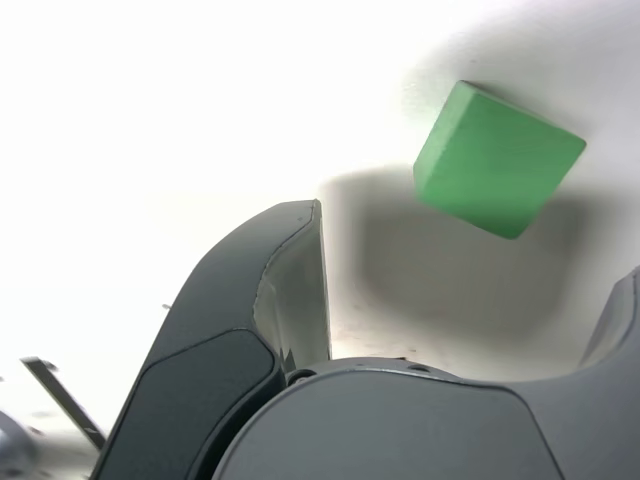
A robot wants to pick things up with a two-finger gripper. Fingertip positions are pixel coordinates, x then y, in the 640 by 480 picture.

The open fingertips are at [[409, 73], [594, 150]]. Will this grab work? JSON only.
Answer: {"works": true}

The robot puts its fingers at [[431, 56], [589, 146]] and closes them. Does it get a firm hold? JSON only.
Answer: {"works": true}

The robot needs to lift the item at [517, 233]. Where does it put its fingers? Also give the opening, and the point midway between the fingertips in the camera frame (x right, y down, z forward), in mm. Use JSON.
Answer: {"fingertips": [[414, 205], [562, 85]], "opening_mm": 67, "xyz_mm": [64, -35, 151]}

